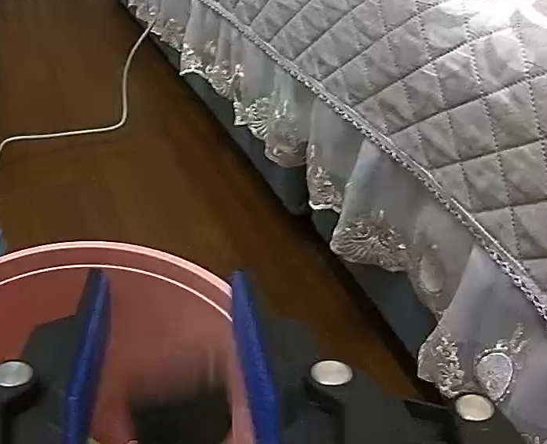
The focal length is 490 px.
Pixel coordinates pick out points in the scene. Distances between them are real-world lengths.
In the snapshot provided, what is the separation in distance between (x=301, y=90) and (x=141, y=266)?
282 millimetres

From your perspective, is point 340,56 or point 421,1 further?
point 340,56

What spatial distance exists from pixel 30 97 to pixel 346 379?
109.2cm

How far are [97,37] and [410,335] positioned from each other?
1.161 metres

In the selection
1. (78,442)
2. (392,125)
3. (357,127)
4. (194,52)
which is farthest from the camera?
(194,52)

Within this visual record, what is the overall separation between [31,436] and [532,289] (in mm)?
310

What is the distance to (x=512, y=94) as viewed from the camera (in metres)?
0.268

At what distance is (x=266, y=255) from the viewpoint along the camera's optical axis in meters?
0.668

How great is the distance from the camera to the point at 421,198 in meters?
0.383

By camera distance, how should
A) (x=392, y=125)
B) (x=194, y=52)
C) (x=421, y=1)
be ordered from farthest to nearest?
1. (x=194, y=52)
2. (x=392, y=125)
3. (x=421, y=1)

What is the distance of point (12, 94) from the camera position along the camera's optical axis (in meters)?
0.974

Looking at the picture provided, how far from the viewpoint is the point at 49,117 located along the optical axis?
2.970ft

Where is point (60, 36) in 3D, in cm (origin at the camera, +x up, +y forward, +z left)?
(54.1, 123.4, 60.8)

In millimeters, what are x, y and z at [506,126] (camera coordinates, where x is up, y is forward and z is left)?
(55, 279, -151)

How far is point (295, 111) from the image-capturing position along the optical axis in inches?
20.37

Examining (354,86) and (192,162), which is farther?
(192,162)

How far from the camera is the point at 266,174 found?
0.688 m

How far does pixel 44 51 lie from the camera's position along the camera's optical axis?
1154 mm

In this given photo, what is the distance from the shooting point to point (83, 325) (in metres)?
0.095

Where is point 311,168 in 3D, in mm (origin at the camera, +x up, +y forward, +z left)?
(56, 516, -41)

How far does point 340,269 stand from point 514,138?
396mm

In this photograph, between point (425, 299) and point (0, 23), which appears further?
point (0, 23)

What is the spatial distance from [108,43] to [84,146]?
49.2 centimetres
